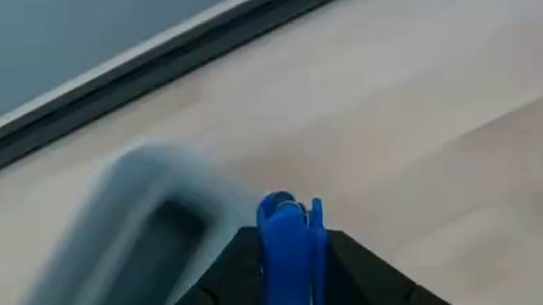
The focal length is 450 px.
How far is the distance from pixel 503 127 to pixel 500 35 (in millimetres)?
57

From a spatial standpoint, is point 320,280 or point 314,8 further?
point 314,8

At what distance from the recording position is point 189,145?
282 mm

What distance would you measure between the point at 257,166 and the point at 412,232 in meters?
0.106

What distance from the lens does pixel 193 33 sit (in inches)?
10.44

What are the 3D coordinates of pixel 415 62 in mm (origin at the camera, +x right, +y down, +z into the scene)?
(89, -55, 283)

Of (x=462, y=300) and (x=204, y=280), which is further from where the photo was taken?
(x=462, y=300)

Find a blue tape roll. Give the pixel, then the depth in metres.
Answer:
[291, 279], 0.093 metres

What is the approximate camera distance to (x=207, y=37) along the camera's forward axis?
0.267 m

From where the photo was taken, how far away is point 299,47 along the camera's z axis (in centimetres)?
28.3

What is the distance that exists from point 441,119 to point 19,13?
30.27 inches

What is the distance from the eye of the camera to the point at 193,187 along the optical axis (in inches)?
11.08

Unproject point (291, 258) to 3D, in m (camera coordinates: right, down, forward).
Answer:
(0.004, 0.022, 0.093)

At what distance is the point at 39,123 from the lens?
266 millimetres

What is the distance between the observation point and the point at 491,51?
11.18 inches

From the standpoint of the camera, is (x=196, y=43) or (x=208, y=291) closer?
(x=208, y=291)

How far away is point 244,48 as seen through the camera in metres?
0.282
